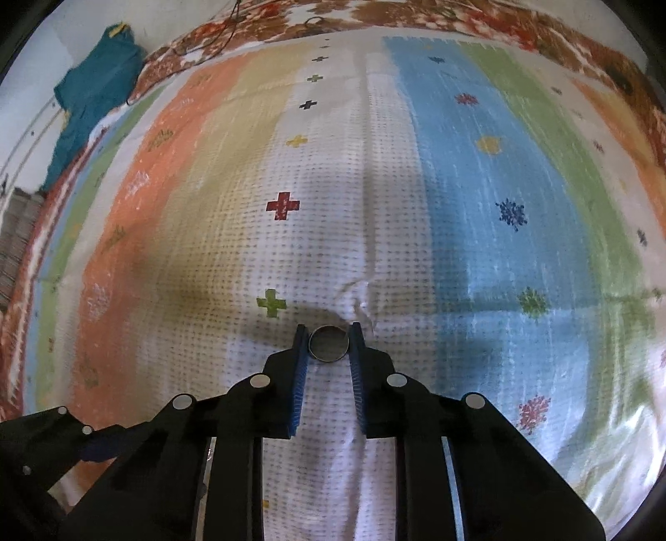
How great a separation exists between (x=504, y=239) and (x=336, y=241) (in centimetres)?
9.7

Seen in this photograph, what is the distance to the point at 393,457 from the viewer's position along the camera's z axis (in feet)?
0.31

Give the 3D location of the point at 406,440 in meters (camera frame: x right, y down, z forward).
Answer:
(0.019, 0.043, 0.054)

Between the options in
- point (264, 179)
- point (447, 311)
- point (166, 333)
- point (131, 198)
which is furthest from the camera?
point (131, 198)

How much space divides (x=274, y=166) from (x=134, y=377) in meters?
0.18

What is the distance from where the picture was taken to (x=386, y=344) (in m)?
0.11

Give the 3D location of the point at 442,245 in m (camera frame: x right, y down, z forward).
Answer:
(0.057, -0.014, 0.125)

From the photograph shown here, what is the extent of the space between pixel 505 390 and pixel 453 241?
0.271 ft

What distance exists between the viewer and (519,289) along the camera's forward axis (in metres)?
0.11

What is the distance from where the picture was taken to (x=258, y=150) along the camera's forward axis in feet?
0.58

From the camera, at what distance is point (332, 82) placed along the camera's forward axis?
0.20 m

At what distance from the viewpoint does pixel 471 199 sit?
133mm

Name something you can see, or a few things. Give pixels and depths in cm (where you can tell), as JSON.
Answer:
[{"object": "green cross", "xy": [271, 303], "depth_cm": 12.9}, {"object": "silver ring", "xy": [329, 343]}, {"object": "teal garment", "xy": [90, 104]}, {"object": "striped cloth", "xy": [416, 208], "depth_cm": 13.5}]

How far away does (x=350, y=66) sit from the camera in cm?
21.3

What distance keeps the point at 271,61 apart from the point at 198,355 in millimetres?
357

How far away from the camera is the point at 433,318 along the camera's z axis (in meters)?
0.11

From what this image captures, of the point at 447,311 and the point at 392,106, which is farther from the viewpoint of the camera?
the point at 392,106

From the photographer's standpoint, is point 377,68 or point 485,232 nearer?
point 485,232
